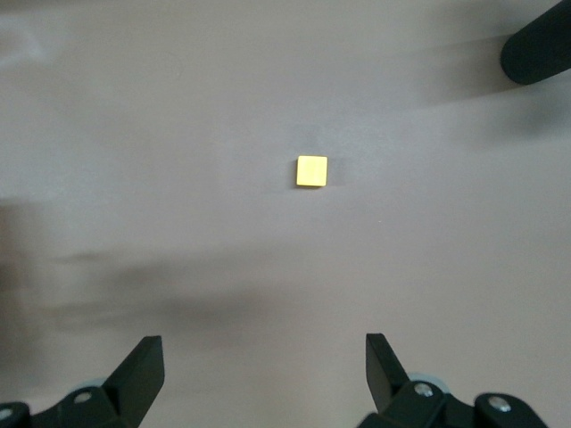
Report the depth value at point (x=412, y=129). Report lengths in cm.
63.0

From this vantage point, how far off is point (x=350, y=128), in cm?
63.0

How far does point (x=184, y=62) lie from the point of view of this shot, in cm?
62.2

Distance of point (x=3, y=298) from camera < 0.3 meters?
no

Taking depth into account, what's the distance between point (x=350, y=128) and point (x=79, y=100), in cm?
49.7

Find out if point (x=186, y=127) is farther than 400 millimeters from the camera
yes

